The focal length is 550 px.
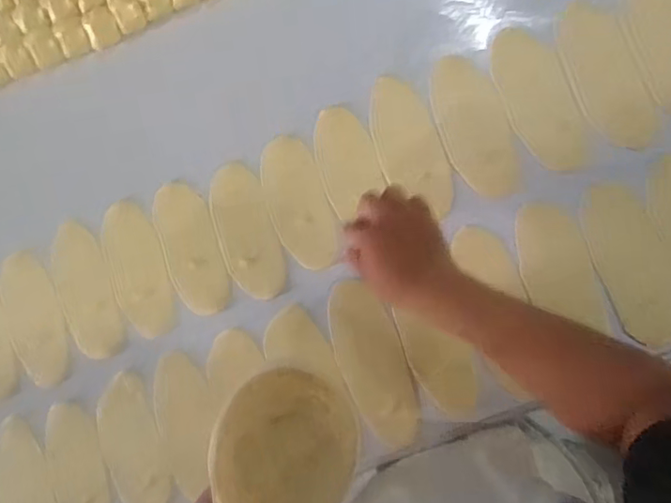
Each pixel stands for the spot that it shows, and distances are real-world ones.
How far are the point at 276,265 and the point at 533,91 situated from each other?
37.8cm

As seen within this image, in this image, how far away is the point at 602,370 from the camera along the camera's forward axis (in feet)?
1.526

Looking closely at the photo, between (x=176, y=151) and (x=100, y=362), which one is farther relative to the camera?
(x=176, y=151)

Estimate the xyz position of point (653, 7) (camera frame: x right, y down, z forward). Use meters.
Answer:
(0.393, -0.301, 0.681)

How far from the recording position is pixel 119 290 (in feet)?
2.394

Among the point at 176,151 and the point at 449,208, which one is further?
the point at 176,151

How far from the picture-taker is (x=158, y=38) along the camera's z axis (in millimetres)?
773

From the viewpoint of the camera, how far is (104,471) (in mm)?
715

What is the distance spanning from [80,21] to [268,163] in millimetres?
324

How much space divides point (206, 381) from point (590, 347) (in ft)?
1.500

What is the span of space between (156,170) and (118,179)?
0.185 feet

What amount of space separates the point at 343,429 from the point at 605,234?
14.74 inches

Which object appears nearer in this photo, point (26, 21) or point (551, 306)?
point (551, 306)

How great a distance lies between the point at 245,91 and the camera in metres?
0.819

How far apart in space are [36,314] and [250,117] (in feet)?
1.334

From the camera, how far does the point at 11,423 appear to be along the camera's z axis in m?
0.740

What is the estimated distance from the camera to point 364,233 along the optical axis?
0.549 meters

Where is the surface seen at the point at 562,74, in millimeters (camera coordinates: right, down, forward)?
(270, -210, 657)

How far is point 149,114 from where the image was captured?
816mm

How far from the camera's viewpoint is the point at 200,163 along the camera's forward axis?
2.799ft

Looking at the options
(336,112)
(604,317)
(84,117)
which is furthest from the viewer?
(84,117)

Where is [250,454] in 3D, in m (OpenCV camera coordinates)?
(-0.084, 0.200, 0.543)

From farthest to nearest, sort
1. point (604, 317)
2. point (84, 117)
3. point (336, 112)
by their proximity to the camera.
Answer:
point (84, 117) → point (336, 112) → point (604, 317)
